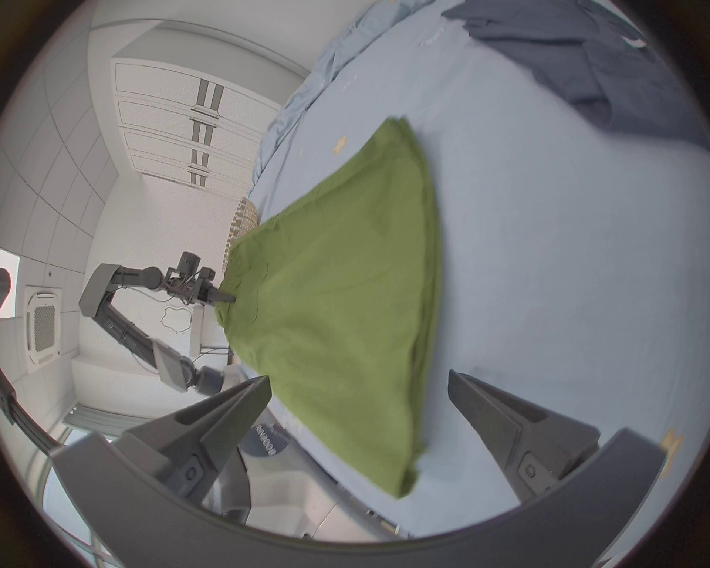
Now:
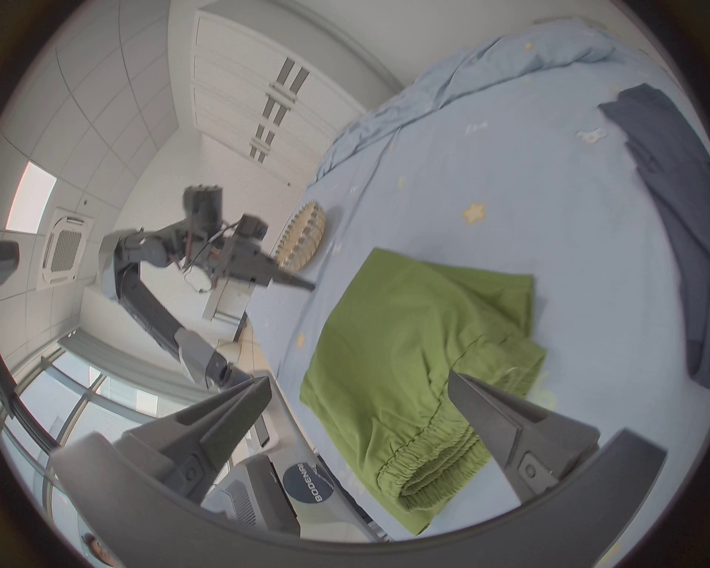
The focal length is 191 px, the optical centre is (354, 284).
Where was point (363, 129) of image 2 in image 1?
[279, 123]
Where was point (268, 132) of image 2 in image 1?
[202, 155]
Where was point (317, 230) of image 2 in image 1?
[249, 221]
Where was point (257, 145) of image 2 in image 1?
[195, 170]
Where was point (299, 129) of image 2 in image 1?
[229, 144]
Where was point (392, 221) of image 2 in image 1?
[295, 184]
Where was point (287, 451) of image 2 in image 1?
hidden
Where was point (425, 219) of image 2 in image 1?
[313, 168]
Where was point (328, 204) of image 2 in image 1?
[260, 199]
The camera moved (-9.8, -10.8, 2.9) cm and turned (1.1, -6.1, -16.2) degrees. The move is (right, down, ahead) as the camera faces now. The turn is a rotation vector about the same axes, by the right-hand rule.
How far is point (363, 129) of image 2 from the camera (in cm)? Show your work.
Same point in image 1: (279, 123)
Lens distortion: too large to triangulate
Depth ≈ 70.3 cm
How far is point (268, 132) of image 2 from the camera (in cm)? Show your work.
Same point in image 1: (202, 155)
Lens distortion: too large to triangulate
Depth ≈ 143.6 cm
